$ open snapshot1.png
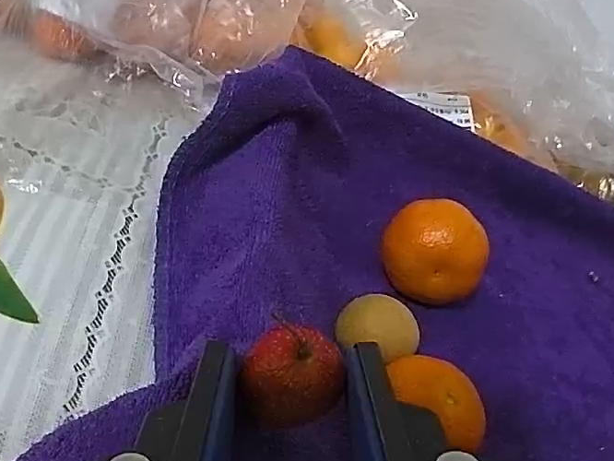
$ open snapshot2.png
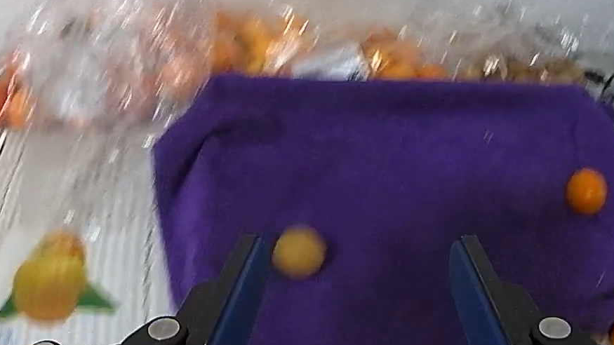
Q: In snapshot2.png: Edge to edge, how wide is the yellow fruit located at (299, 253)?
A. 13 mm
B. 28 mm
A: B
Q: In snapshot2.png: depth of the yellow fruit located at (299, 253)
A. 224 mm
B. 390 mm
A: A
